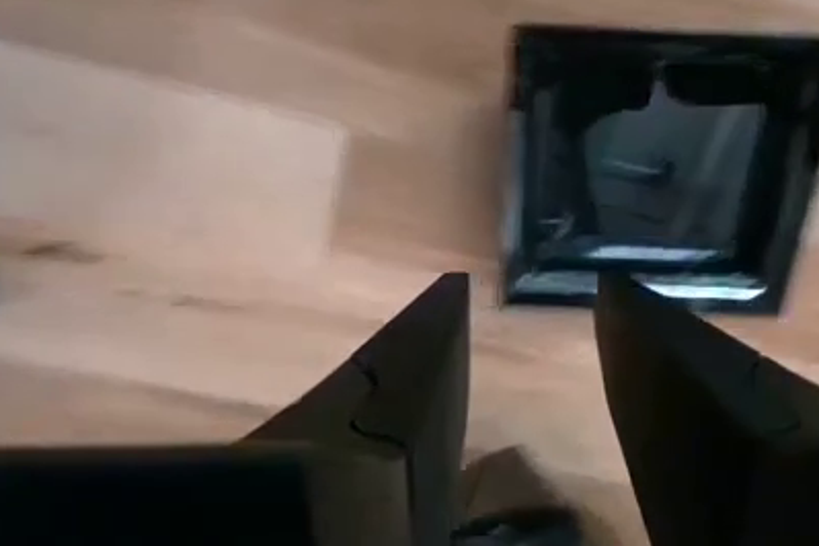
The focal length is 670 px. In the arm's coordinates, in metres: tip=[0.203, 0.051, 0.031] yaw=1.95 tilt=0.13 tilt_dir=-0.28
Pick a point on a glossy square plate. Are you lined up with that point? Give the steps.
Glossy square plate: pixel (672, 173)
Where the gripper would land: (543, 181)
Gap right in the image ≈ 0.028 m
Gap up in the image ≈ 0.002 m
Image right, in the arm's axes = (cos(yaw), sin(yaw)) = (cos(1.95), sin(1.95)) = (-0.370, 0.929)
Image up, in the arm's axes = (-sin(yaw), cos(yaw)) = (-0.929, -0.370)
Move = gap right * image right + gap up * image up = 0.028 * (-0.370, 0.929) + 0.002 * (-0.929, -0.370) = (-0.012, 0.025) m
Target = tip + move = (0.203, 0.051) + (-0.012, 0.025) = (0.191, 0.076) m
Length of the move = sqrt((-0.012)^2 + 0.025^2) = 0.028 m
Lined up (within 0.02 m)? 0.028 >= 0.02, so no
